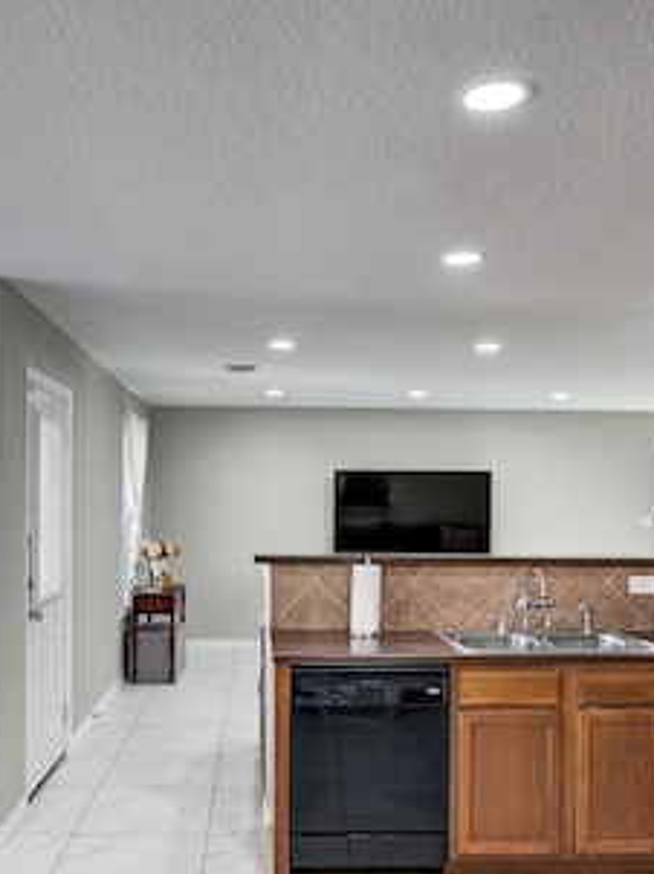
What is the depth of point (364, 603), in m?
3.75
